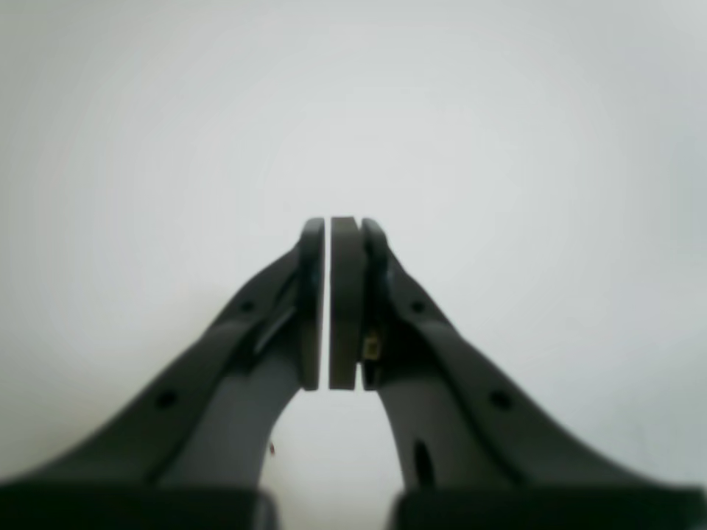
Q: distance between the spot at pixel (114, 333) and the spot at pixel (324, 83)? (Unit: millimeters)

roughly 215 millimetres

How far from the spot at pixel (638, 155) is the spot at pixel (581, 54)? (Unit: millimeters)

roughly 94 millimetres

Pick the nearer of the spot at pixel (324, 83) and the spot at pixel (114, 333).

the spot at pixel (114, 333)

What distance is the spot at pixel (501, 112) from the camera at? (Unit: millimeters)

roughly 259 millimetres

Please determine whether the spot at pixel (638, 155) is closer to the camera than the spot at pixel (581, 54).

yes

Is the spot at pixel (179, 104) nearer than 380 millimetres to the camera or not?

yes

